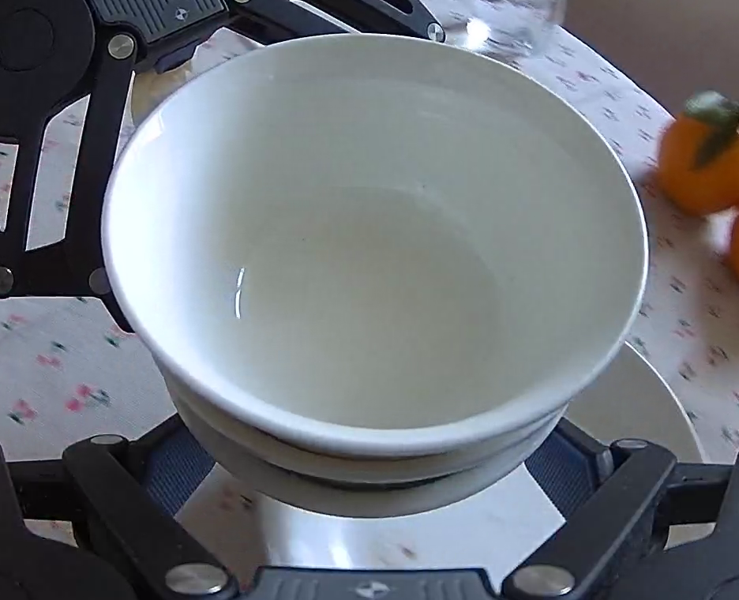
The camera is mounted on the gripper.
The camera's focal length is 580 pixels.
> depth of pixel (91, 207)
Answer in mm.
137 millimeters
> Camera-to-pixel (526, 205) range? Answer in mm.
133 millimeters
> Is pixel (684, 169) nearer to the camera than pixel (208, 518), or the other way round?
Pixel (208, 518)
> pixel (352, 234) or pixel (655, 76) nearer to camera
Pixel (352, 234)
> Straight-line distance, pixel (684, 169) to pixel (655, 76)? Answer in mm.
894 millimeters
